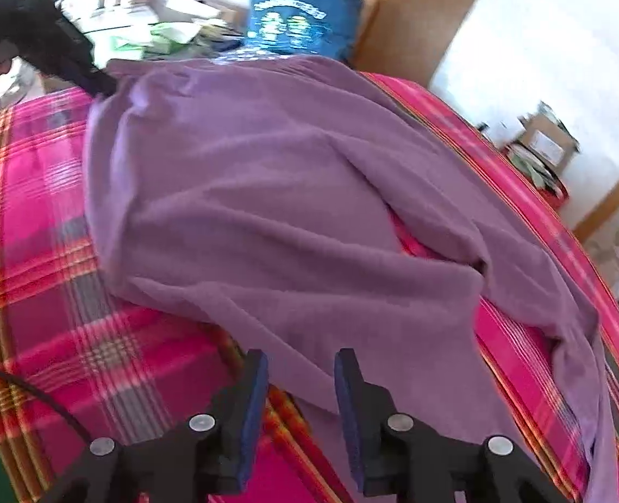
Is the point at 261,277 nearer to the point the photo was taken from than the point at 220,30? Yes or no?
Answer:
yes
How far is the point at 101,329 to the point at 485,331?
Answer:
28.6 centimeters
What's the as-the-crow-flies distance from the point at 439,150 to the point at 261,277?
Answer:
34.5 centimeters
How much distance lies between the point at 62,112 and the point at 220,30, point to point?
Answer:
69.7 centimeters
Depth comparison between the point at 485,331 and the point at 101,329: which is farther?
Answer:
the point at 485,331
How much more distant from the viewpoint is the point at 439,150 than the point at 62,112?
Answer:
16.8 centimeters
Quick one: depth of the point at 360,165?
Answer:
30.2 centimeters
